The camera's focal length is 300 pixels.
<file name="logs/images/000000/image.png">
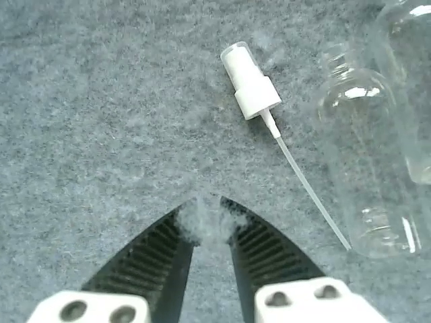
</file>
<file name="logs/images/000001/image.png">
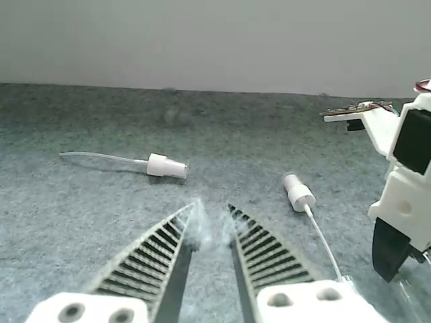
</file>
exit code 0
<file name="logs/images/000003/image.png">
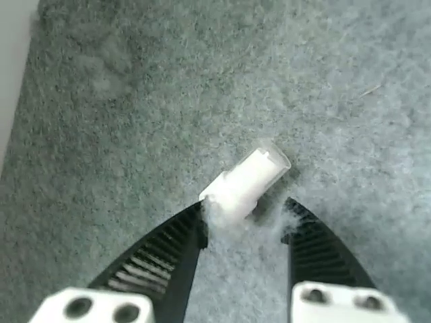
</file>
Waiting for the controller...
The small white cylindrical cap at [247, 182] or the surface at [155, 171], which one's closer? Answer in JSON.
{"estimate": "small white cylindrical cap at [247, 182]"}
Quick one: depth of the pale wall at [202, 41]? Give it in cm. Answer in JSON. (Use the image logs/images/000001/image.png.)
{"estimate_cm": 43.4}
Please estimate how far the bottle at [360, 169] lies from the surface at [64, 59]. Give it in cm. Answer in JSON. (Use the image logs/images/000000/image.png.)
{"estimate_cm": 20.0}
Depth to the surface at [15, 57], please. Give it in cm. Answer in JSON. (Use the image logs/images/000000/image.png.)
{"estimate_cm": 20.3}
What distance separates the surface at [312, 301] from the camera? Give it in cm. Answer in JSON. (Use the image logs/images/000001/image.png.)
{"estimate_cm": 7.4}
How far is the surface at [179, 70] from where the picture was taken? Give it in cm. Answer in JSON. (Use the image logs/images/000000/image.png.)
{"estimate_cm": 19.2}
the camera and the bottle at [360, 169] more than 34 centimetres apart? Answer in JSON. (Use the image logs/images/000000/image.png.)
{"estimate": false}
